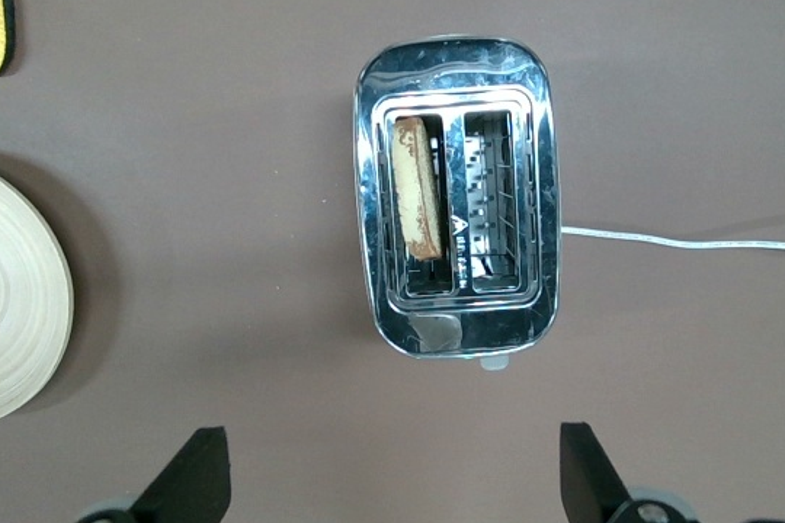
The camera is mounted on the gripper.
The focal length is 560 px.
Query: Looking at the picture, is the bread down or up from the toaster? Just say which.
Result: up
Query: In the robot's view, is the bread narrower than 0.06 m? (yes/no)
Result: yes
